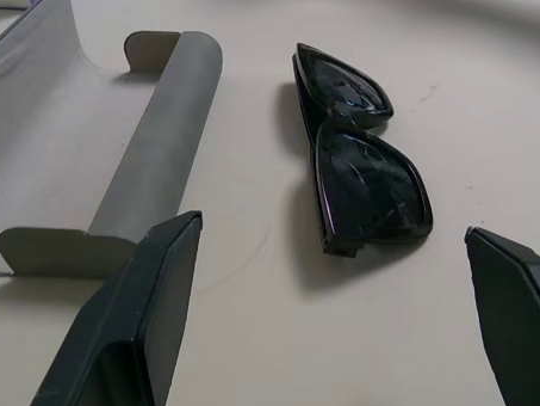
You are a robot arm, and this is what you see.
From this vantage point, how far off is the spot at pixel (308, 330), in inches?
Approximately 6.6 inches.
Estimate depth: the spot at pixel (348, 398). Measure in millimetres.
Approximately 150 millimetres.
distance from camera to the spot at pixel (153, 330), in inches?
Approximately 3.4 inches.
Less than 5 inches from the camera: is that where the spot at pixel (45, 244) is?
No.
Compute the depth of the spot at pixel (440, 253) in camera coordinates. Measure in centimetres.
Approximately 19.1 centimetres.
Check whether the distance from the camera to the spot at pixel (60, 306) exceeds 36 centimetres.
No.
